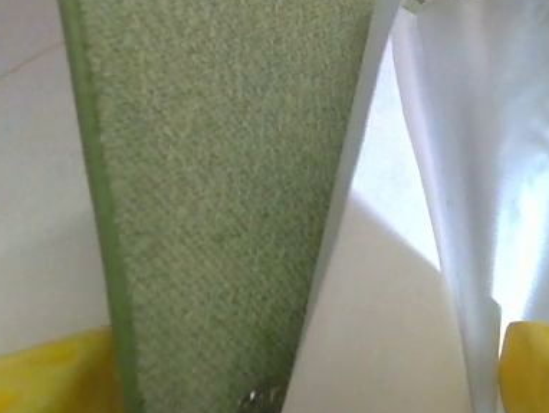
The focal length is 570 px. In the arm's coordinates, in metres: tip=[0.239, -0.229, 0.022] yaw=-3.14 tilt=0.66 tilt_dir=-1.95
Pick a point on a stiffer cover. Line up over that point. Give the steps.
Stiffer cover: pixel (207, 157)
Spot straight below the gripper: (308, 345)
Offset right in the picture ≈ -0.019 m
Offset up in the picture ≈ 0.031 m
Picture right, in the arm's axes = (cos(yaw), sin(yaw)) = (cos(-3.14), sin(-3.14)) = (-1.000, -0.002)
Picture up, in the arm's axes = (-sin(yaw), cos(yaw)) = (0.002, -1.000)
Move = offset right · picture right + offset up · picture up = -0.019 · (-1.000, -0.002) + 0.031 · (0.002, -1.000) = (0.019, -0.031) m
Goal = tip + move = (0.239, -0.229) + (0.019, -0.031) = (0.258, -0.260) m
Distance to move = √(0.019² + (-0.031)²) = 0.036 m
Already lined up (within 0.02 m)? 0.036 ≥ 0.02, so no
